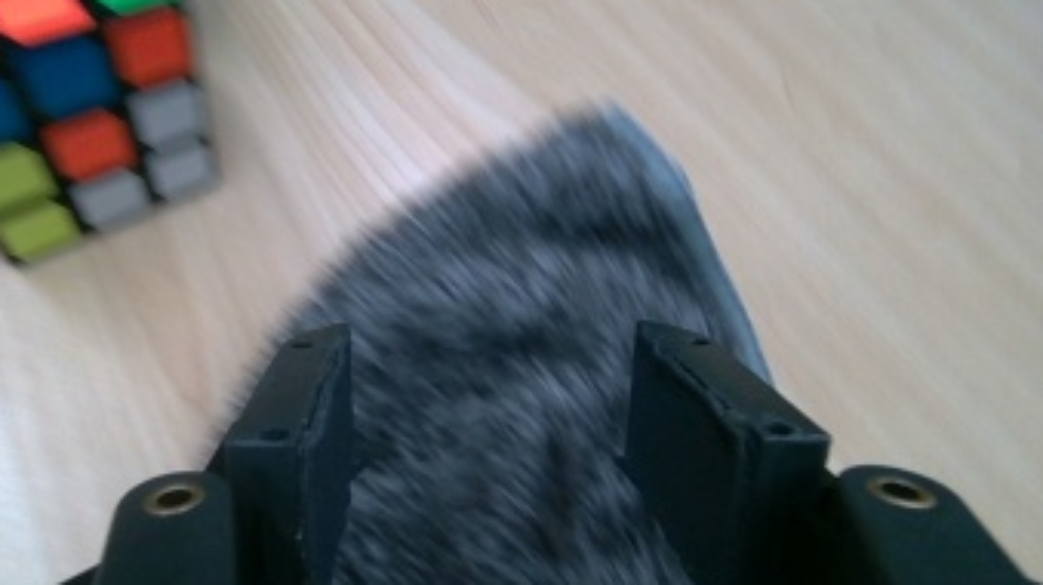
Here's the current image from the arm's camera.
The cube near column 149, row 35 measures 0.6in across.
